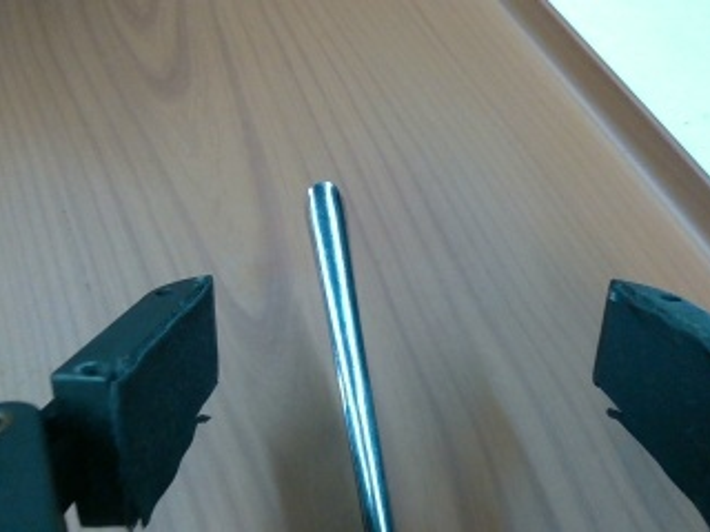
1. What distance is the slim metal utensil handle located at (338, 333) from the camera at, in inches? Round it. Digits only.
5
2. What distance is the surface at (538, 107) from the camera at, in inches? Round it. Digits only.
7
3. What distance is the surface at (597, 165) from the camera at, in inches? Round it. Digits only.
6
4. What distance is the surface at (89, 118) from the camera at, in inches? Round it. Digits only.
7
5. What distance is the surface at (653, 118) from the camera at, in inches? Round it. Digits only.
6
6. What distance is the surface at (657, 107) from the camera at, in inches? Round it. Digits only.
7
